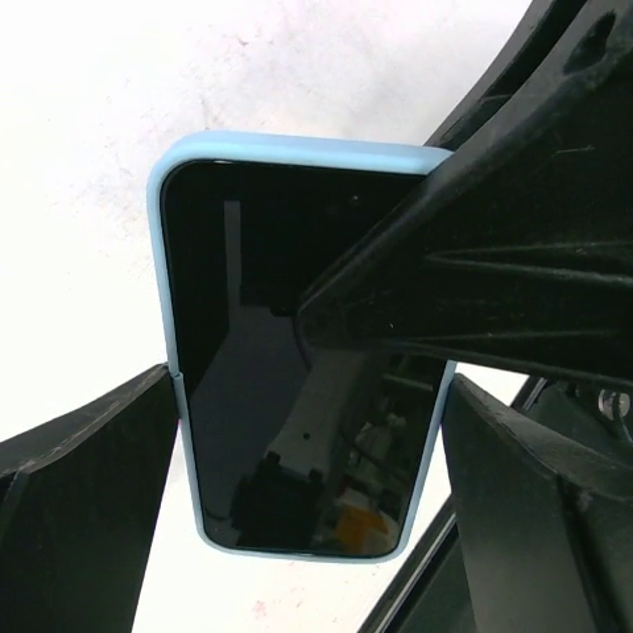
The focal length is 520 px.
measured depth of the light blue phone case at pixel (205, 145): 4 inches
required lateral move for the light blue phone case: left
